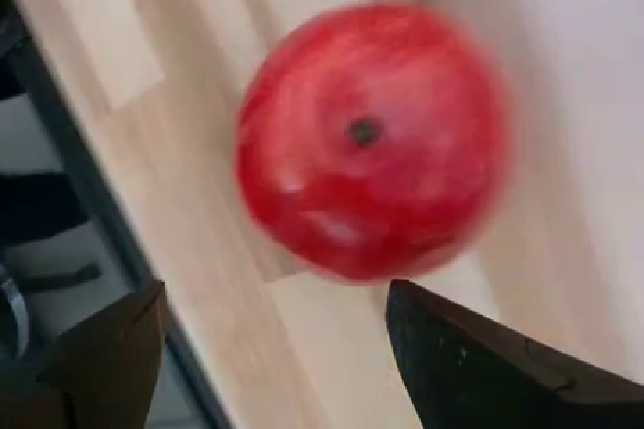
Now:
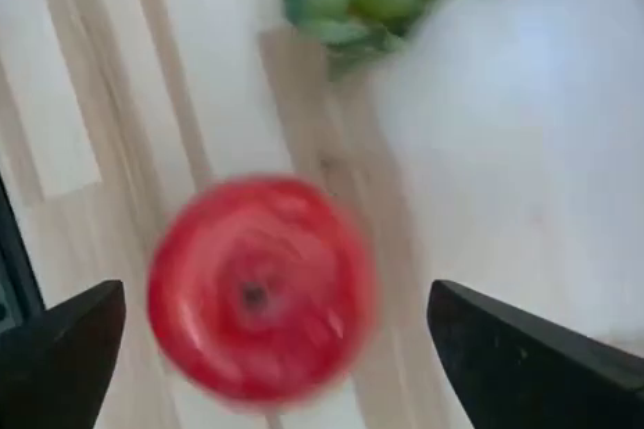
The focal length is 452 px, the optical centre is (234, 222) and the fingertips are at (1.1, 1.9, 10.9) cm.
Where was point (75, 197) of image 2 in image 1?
[142, 101]
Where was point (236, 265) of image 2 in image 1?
[338, 104]
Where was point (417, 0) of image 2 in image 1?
out of view
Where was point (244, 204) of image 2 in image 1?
[339, 35]
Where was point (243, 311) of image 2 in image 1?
[350, 152]
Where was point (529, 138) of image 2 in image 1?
out of view
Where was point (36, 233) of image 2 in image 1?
[112, 155]
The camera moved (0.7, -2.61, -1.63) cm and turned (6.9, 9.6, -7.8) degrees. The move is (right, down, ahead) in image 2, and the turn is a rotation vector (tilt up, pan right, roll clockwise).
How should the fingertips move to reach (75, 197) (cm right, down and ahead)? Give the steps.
Same point in image 1: (142, 101)
Lens distortion: small
Without the rotation = (142, 101) rotated by (-6.9, -9.6, 7.8) degrees = (78, 137)
Parallax in y = 137 - 197 = -60 px
Pixels from centre = 137 - 222 = -85 px
Depth = (focal length · move down - pixels from centre · move ahead) / parallax = (452 · (-2.61) - (-85) · (-1.63)) / (-60) = (-1179.72 - 138.55) / (-60) = -1318.27 / (-60) = 22.0 cm
Right of the camera = (x - centre x) · depth / focal length = (75 - 234) · 22.0 / 452 = -7.7 cm
Down from the camera = (y - centre y) · depth / focal length = (197 - 222) · 22.0 / 452 = -1.2 cm
From the fingertips = (right, down, depth) - fingertips = (-7.7, -1.2, 22.0) - (1.1, 1.9, 10.9) = (-8.8, -3.1, 11.1) cm
Is that point where the fingertips would close? no
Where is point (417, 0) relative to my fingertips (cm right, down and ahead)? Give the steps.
Same point in image 1: out of view, so can't triangulate
Depth by eye ≈ 12.1 cm
Right of the camera = (x - centre x) · depth / focal length = (417 - 234) · 12.1 / 452 = 4.9 cm
Down from the camera = (y - centre y) · depth / focal length = (0 - 222) · 12.1 / 452 = -5.9 cm
From the fingertips = (right, down, depth) - fingertips = (4.9, -5.9, 12.1) - (1.1, 1.9, 10.9) = (3.8, -7.8, 1.2) cm
Is that point where the fingertips would close? no
